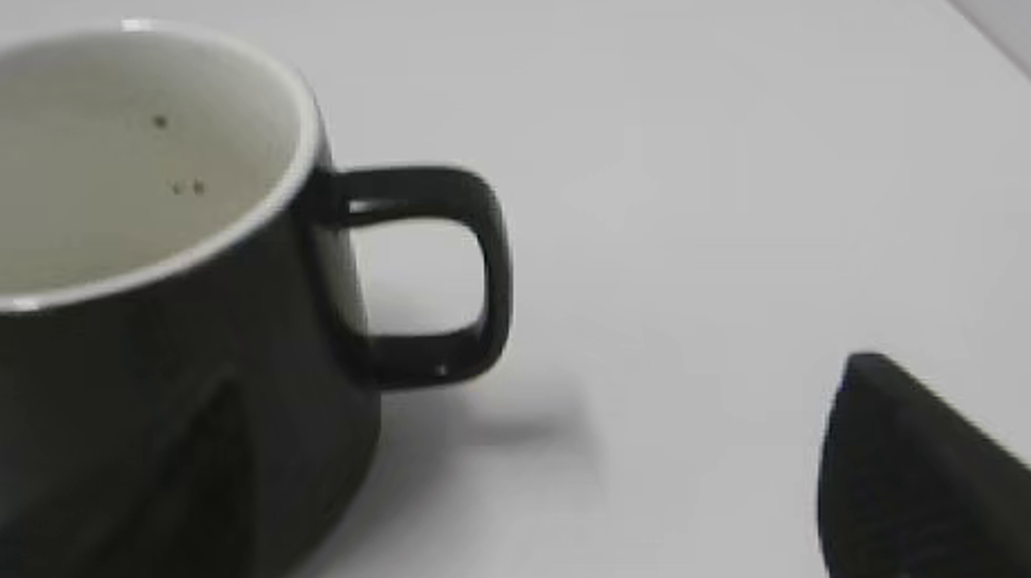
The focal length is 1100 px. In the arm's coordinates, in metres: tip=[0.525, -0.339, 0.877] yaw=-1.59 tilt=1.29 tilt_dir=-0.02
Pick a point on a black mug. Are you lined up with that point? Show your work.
Black mug: pixel (90, 222)
Spot straight below the gripper: below the image
Gap right in the image ≈ -0.093 m
Gap up in the image ≈ 0.103 m
Image right, in the arm's axes = (cos(yaw), sin(yaw)) = (cos(-1.59), sin(-1.59)) = (-0.019, -1.000)
Image up, in the arm's axes = (-sin(yaw), cos(yaw)) = (1.000, -0.019)
Move = gap right · image right + gap up · image up = -0.093 · (-0.019, -1.000) + 0.103 · (1.000, -0.019) = (0.105, 0.091) m
New position = tip + move = (0.525, -0.339) + (0.105, 0.091) = (0.630, -0.248) m
Distance to move = √(0.105² + 0.091²) = 0.139 m
Lined up (within 0.02 m)? 0.139 ≥ 0.02, so no
